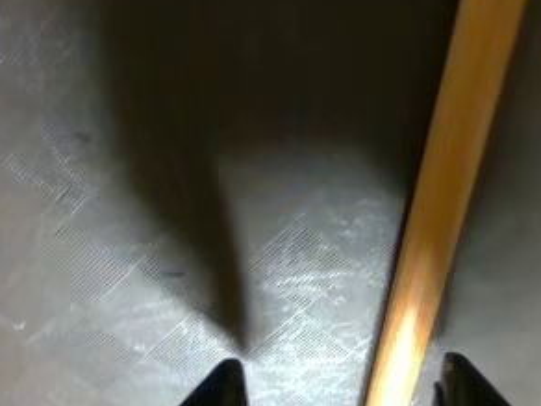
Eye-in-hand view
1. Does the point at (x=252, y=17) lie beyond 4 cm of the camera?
yes
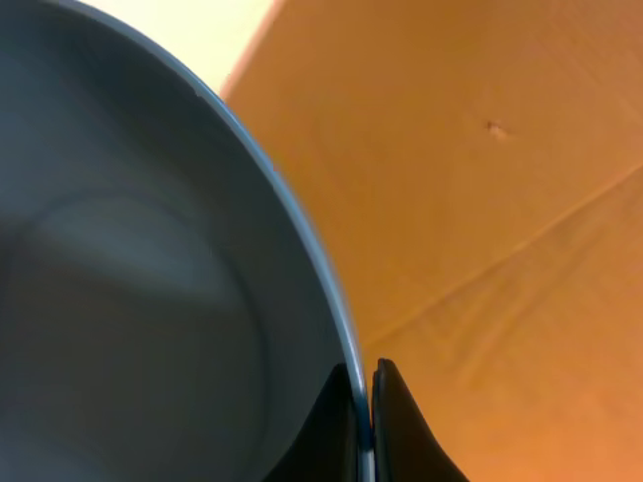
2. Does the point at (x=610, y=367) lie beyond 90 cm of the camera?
no
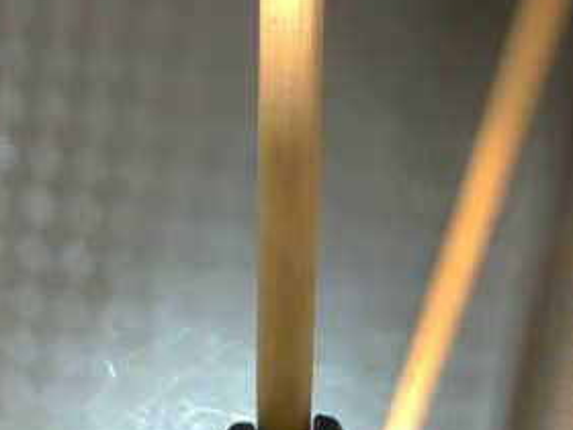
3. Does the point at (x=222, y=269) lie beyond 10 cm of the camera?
yes
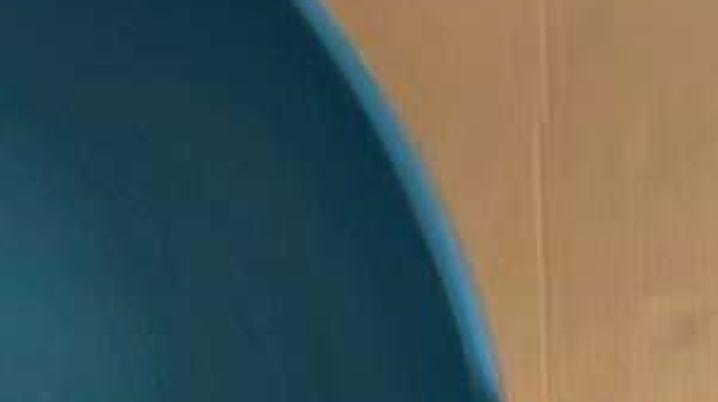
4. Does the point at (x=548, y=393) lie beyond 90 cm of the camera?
no
